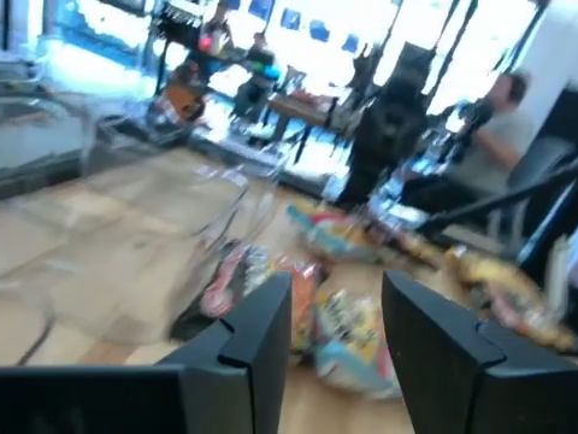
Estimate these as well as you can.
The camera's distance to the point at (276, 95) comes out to 295.7 cm.
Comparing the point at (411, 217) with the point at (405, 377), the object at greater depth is the point at (411, 217).
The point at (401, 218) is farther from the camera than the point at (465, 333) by 73.5 cm.
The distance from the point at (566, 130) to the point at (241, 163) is 346.2 cm.
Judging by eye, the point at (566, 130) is 320.6 cm from the camera.
